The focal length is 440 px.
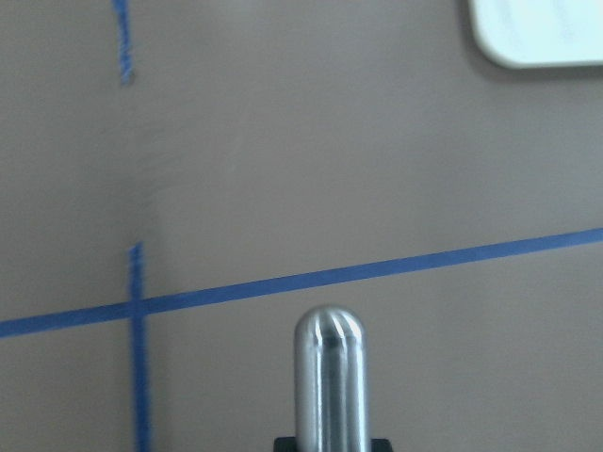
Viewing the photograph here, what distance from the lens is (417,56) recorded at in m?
0.31

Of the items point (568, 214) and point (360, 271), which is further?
point (568, 214)

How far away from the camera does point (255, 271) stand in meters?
0.28

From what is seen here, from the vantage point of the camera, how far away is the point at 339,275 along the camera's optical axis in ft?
0.93

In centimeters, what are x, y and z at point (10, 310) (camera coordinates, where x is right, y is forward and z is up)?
(-16.9, 25.4, -4.8)

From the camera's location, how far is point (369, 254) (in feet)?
0.94

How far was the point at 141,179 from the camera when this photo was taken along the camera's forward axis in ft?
0.90

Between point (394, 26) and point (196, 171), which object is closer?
point (196, 171)

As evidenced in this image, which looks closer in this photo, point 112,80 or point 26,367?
point 26,367

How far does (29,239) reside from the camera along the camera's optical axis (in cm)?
26.1

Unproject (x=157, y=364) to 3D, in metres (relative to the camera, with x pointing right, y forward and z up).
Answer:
(-0.085, 0.259, -0.081)

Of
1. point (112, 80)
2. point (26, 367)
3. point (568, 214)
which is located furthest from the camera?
point (568, 214)

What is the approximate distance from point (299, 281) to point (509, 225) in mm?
150

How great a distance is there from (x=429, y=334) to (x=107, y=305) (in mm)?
200

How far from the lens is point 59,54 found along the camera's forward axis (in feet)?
0.92

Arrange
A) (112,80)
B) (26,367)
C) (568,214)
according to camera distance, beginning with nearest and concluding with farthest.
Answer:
(26,367), (112,80), (568,214)

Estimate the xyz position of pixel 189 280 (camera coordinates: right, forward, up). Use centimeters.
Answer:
(-6.9, 26.9, -3.2)

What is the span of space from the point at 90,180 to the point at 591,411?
0.36 meters

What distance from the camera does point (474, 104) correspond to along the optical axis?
0.31 m

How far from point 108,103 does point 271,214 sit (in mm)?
125

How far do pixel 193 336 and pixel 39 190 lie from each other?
12.9cm

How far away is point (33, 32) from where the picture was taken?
0.28m

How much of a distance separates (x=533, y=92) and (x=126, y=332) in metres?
0.32
